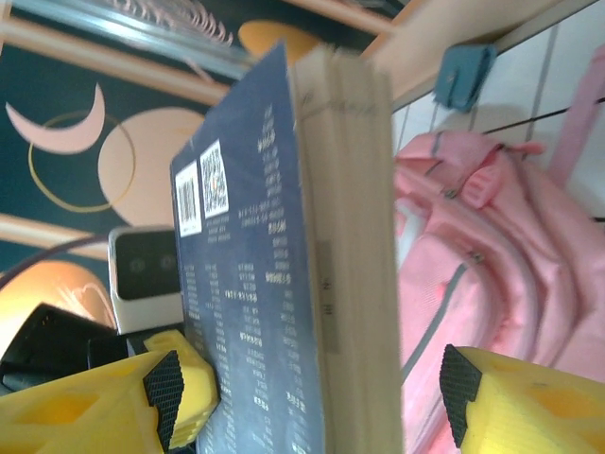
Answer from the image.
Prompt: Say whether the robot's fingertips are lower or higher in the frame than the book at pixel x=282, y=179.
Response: lower

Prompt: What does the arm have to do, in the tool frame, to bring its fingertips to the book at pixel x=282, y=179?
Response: left 0.3 inches, then up 1.6 inches, then forward 1.0 inches

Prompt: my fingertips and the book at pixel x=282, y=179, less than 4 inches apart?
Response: yes

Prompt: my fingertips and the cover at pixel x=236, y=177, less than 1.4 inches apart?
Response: no

